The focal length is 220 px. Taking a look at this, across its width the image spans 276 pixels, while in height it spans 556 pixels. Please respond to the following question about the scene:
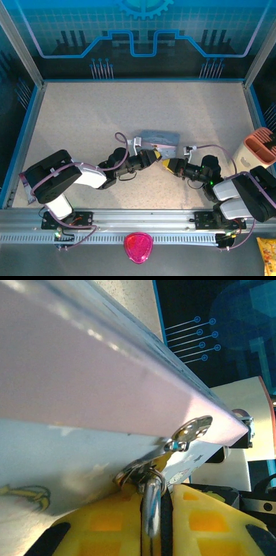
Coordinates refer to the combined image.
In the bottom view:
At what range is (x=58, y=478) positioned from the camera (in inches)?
2.32

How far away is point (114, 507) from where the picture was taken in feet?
0.24

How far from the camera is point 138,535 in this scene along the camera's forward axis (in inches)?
2.39

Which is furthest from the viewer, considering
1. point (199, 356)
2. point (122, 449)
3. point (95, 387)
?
point (199, 356)

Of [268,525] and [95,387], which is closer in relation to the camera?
[95,387]

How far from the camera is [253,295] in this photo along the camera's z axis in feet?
1.82

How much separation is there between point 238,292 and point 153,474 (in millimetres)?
654

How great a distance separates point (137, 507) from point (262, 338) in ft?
2.04

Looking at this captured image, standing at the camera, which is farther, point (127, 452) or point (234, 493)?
point (234, 493)

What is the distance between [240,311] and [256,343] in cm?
9.5

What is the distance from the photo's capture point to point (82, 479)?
6.5cm

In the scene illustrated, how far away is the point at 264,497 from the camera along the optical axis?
0.536 ft

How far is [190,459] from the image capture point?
0.11m

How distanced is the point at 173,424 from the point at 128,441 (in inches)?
0.60

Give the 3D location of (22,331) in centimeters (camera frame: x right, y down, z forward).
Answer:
(-1.7, -1.3, 3.4)

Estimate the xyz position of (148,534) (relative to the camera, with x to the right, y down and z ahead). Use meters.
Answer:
(0.003, 0.033, 0.063)

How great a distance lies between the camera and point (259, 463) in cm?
56.8
